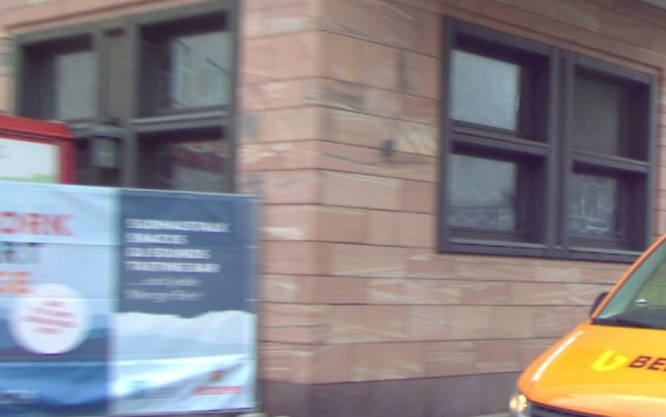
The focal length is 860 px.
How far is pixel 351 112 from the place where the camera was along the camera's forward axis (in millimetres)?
7606

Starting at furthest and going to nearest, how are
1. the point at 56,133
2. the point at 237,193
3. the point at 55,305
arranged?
1. the point at 56,133
2. the point at 237,193
3. the point at 55,305

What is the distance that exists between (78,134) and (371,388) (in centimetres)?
407

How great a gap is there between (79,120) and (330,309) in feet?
12.8

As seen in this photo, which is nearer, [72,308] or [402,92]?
[72,308]

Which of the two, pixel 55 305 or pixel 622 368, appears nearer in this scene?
pixel 622 368

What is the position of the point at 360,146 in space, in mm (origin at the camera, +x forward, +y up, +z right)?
(7607, 520, 263)

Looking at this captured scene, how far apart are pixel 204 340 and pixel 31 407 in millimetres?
1391

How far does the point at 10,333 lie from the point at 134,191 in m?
1.42

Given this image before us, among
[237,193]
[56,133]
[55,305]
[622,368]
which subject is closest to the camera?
[622,368]

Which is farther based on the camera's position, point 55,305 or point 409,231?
point 409,231

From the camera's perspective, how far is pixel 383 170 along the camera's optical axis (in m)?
7.73

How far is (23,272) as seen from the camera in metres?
7.02

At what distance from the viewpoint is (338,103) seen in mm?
7555

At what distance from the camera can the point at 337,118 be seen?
7525 millimetres

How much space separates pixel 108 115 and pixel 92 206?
6.50ft

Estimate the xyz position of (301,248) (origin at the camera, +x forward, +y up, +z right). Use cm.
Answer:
(742, -33, -25)

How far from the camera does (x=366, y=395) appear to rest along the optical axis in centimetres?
755

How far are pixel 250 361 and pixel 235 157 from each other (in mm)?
1782

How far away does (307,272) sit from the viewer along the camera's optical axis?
7.37 meters

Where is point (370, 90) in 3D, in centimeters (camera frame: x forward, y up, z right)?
(773, 100, 35)

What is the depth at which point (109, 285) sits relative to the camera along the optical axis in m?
7.21

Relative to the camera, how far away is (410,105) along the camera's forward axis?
7.96 meters
